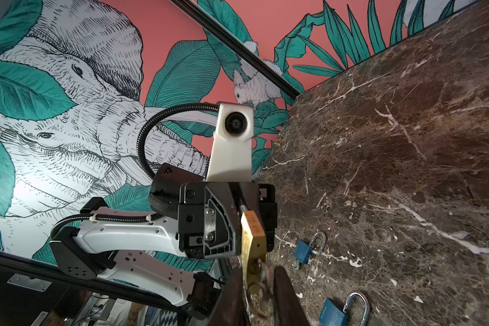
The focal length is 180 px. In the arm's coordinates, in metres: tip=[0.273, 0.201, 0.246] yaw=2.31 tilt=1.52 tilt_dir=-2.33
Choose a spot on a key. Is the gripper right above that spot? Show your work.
Key: pixel (263, 277)
Going straight down, the gripper lands at: (253, 276)
Gap right in the image ≈ 0.007 m
Gap up in the image ≈ -0.003 m
Image right, in the arm's axes = (cos(yaw), sin(yaw)) = (cos(2.31), sin(2.31)) = (-0.674, 0.739)
Image up, in the arm's axes = (-sin(yaw), cos(yaw)) = (-0.739, -0.674)
Move = gap right * image right + gap up * image up = 0.007 * (-0.674, 0.739) + (-0.003) * (-0.739, -0.674) = (-0.003, 0.007) m
Goal = tip + move = (0.273, 0.201) + (-0.003, 0.007) = (0.270, 0.208) m
Distance to move = sqrt((-0.003)^2 + 0.007^2) = 0.008 m
Lined up (within 0.02 m)? 0.008 < 0.02, so yes
